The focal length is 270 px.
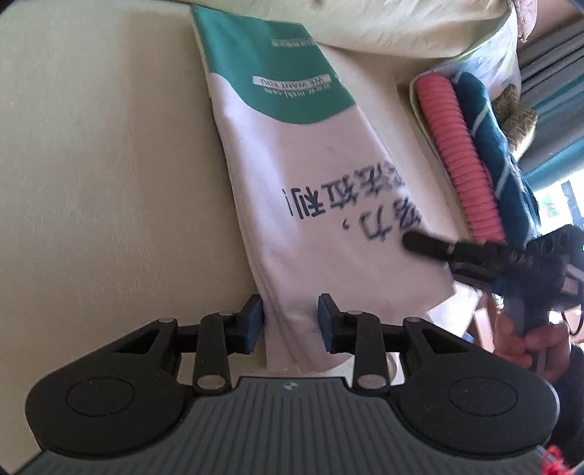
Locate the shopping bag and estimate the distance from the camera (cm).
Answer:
(310, 205), 18.5 cm

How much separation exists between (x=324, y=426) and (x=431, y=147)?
1.956 feet

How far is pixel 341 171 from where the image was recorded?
200mm

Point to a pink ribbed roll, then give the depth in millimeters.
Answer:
[460,157], 482 millimeters

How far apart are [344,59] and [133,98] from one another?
0.376 metres

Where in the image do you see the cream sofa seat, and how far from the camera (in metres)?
(110, 164), 0.131 metres

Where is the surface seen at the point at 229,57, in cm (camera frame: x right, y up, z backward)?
(-5.6, 15.6, -18.5)

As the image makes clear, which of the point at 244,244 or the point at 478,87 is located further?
the point at 478,87

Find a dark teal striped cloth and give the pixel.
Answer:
(507, 175)

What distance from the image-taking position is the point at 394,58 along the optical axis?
0.448m

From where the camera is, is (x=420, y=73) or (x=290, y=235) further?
(x=420, y=73)

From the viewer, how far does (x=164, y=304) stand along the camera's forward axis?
0.129m

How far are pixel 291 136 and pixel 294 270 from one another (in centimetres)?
10.0

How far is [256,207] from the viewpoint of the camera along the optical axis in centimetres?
16.2

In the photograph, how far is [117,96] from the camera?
0.144 metres

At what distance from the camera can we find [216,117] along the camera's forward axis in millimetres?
168

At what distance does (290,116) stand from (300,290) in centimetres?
13.1

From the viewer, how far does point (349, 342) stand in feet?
0.321

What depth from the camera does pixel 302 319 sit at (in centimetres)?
14.9

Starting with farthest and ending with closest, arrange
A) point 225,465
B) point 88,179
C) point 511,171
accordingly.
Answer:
point 511,171, point 88,179, point 225,465

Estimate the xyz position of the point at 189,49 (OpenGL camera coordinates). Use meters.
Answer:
(-0.102, 0.186, -0.198)
